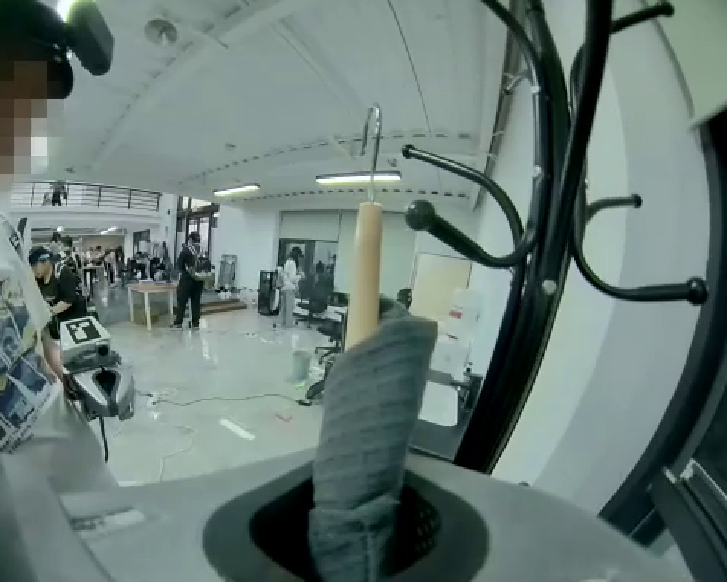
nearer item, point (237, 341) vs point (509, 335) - Point (509, 335).
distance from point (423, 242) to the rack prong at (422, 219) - 4.26 metres.
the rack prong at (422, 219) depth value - 0.14 metres.
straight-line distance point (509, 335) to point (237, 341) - 3.87 metres.
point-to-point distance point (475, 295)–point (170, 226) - 6.85 metres.
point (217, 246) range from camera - 5.47 metres.
